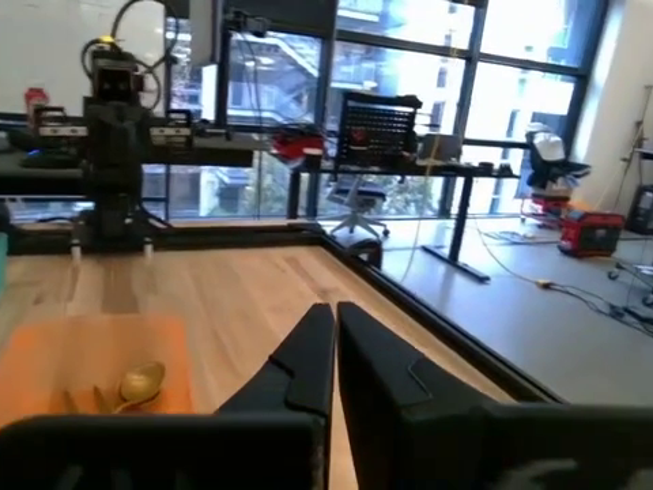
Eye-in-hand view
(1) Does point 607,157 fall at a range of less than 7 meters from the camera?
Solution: yes
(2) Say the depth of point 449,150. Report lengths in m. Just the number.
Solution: 3.15
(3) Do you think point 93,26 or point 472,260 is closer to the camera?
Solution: point 93,26
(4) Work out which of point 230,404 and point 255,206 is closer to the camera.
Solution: point 230,404
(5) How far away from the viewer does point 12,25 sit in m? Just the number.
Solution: 2.34
